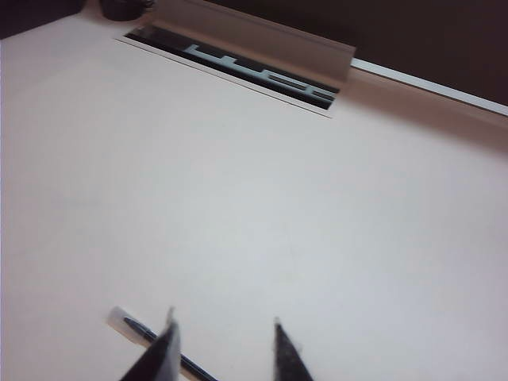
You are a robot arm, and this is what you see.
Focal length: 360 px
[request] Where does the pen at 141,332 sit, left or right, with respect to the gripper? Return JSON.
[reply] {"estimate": "left"}
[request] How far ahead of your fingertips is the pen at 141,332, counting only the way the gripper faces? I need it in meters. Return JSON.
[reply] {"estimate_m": 0.127}
